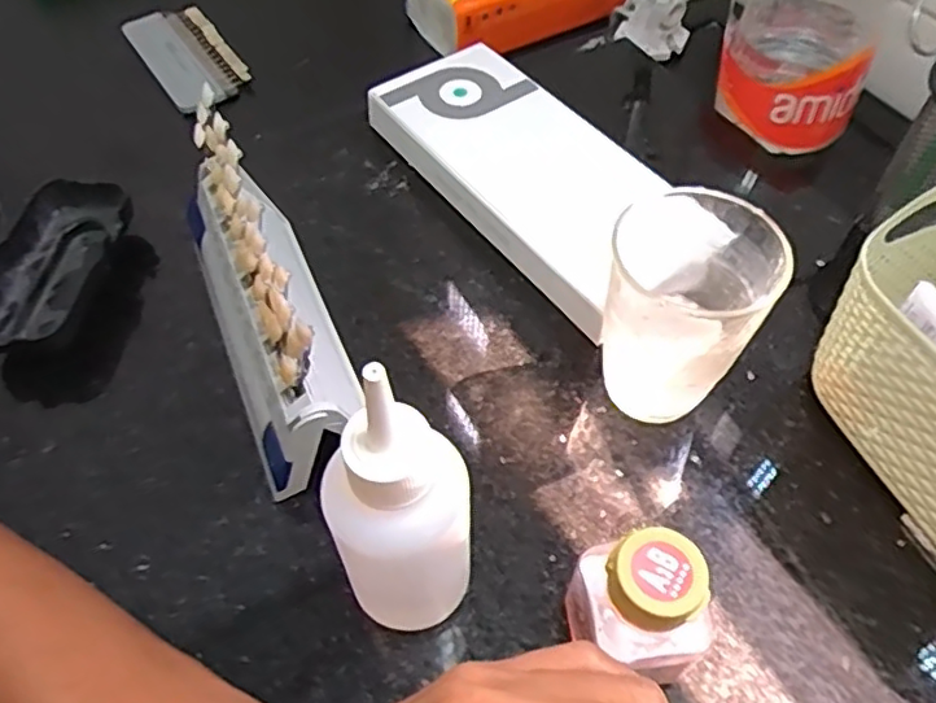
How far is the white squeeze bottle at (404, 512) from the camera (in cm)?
24.8
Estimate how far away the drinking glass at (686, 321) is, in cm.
32.0
